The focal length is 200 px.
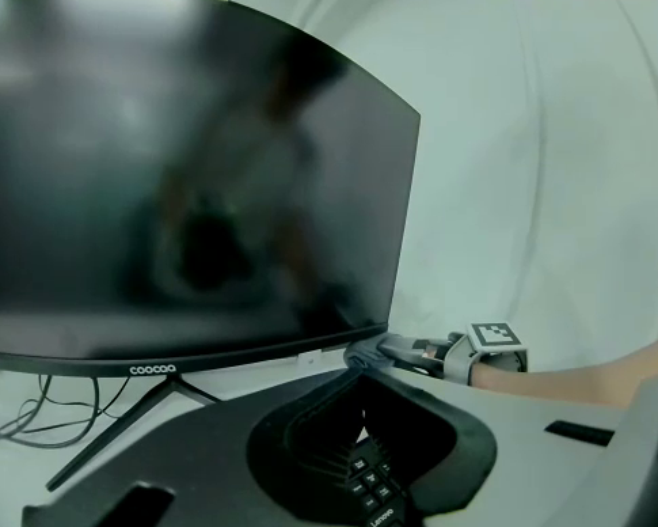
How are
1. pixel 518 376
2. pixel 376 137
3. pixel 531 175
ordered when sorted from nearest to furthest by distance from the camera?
pixel 518 376
pixel 376 137
pixel 531 175

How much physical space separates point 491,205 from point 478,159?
133mm

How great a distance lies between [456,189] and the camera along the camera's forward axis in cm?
45.0

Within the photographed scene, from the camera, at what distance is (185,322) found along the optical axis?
0.162 meters

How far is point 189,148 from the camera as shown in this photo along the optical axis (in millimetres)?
139

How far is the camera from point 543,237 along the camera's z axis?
0.263 metres

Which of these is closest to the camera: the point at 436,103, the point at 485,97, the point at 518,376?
the point at 518,376

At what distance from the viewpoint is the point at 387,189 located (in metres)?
0.255

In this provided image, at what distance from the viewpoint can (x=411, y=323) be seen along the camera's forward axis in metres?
0.540

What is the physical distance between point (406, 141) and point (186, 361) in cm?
37.0

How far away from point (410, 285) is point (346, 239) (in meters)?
0.403

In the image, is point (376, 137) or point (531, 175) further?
point (531, 175)

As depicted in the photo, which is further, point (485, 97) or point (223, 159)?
point (485, 97)

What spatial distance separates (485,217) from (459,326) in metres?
0.265

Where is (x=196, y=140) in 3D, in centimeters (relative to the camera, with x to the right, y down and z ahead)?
(-10.9, -9.7, 14.0)

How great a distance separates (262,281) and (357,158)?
0.171 m

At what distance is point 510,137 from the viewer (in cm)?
31.6

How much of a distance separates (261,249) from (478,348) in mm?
246

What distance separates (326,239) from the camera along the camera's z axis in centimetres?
22.3

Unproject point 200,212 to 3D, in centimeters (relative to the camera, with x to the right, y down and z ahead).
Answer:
(-10.6, -4.1, 15.5)

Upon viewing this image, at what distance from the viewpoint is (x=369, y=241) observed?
0.257 m

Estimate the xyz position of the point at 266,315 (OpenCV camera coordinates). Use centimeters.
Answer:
(-6.4, 5.2, 20.3)

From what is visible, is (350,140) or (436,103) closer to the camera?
(350,140)
